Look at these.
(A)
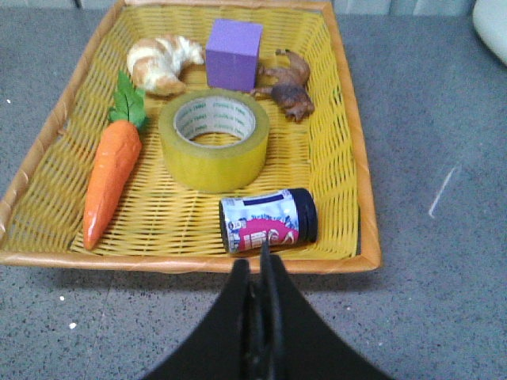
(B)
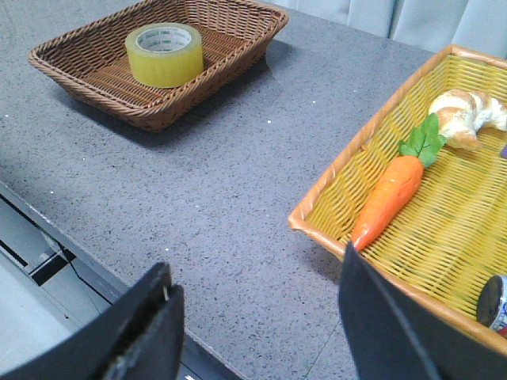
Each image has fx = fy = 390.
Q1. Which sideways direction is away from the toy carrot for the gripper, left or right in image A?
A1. right

